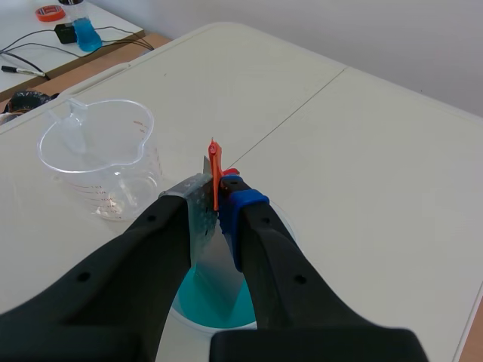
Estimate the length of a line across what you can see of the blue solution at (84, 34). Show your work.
Actual size ≈ 5.6 cm
Edge pixels: (77, 38), (94, 30)
Size in pixels = sqrt((94 - 77)^2 + (38 - 30)^2) = 19 px
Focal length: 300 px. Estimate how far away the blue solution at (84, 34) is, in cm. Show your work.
Distance from the camera = focal length * actual size / size in pixels = 300 * 5.6 / 19 = 88.4 cm
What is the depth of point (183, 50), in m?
0.488
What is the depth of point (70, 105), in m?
0.279
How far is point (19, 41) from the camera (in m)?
0.924
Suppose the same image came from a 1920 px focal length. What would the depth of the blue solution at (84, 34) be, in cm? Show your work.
Distance from the camera = focal length * actual size / size in pixels = 1920 * 5.6 / 19 = 565.9 cm
